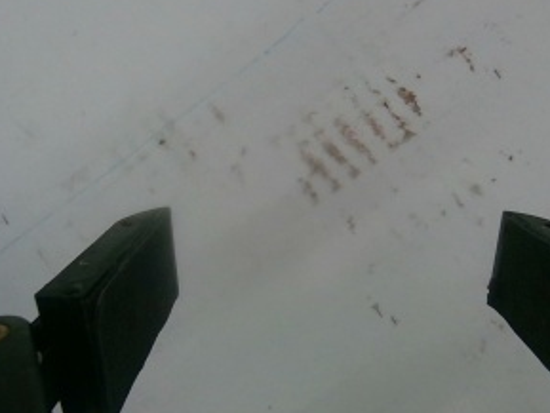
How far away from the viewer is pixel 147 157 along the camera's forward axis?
8.42 inches

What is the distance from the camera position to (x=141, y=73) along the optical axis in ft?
0.697

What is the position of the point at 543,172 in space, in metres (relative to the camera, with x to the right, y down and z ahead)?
(0.131, -0.017, 0.196)

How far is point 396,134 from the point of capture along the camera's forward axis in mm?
201

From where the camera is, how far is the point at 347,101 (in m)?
0.203

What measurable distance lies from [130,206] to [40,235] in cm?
5.1

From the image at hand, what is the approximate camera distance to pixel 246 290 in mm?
212

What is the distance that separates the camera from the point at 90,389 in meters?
0.070

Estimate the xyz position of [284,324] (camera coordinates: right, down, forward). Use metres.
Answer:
(0.005, 0.060, 0.210)

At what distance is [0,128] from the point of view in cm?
22.1

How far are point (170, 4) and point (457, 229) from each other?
0.600ft

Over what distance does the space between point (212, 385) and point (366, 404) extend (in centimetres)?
8.0

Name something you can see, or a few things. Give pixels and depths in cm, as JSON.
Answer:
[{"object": "sheet", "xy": [330, 297], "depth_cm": 20.8}]

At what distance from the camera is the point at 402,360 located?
20.5 centimetres

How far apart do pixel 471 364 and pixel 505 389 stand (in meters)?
0.021
